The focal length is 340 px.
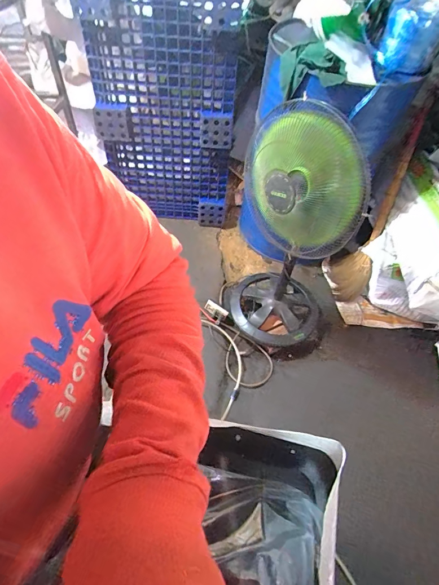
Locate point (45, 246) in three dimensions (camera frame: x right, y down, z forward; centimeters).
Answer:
(-9.8, -2.6, 19.3)

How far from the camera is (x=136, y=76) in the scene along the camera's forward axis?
1453 mm

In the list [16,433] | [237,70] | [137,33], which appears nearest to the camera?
[16,433]

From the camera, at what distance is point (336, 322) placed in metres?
1.635

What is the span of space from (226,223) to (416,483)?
4.940 ft

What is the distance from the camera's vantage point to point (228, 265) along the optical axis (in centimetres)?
173.3

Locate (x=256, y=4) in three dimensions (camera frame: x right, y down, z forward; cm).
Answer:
(15.6, -121.5, 143.3)

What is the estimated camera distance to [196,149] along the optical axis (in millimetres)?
1670

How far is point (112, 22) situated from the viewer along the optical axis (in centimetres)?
132.3

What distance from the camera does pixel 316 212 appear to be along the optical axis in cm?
101.4

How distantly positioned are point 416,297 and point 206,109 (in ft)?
3.933

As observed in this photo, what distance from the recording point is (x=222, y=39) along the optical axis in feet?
4.494

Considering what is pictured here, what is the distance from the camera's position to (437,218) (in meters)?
1.383

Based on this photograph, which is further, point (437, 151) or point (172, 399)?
point (437, 151)

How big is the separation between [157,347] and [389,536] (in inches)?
49.22

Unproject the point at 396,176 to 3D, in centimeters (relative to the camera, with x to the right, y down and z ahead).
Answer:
(82.6, -54.1, 158.9)

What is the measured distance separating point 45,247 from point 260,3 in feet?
5.706

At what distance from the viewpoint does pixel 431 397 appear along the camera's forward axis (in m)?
1.368

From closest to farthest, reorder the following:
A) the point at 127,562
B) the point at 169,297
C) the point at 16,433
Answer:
the point at 127,562
the point at 16,433
the point at 169,297

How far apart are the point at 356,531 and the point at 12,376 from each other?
4.293ft

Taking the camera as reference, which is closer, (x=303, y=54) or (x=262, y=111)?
(x=303, y=54)

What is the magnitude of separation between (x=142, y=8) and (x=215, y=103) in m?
0.432

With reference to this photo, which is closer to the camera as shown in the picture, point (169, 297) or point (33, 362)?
point (33, 362)
